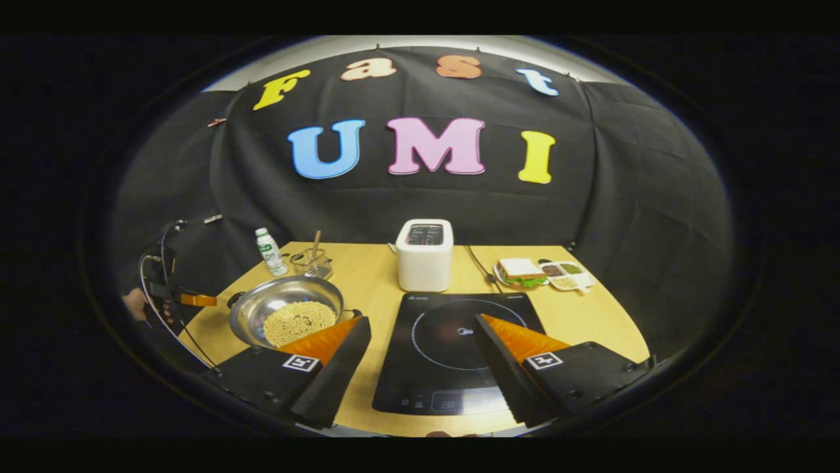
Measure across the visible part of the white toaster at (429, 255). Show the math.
True span: about 11.7 cm
Edges: (397, 255), (452, 255)
Span in pixels = 452 - 397 = 55 px
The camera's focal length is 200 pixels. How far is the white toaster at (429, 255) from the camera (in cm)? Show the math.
Depth = focal length * true span / span in pixels = 200 * 11.7 / 55 = 42.5 cm
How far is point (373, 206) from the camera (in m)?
0.821
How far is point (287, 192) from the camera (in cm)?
69.4
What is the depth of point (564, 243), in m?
0.860
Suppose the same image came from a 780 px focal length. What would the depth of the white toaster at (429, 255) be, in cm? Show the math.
Depth = focal length * true span / span in pixels = 780 * 11.7 / 55 = 165.9 cm
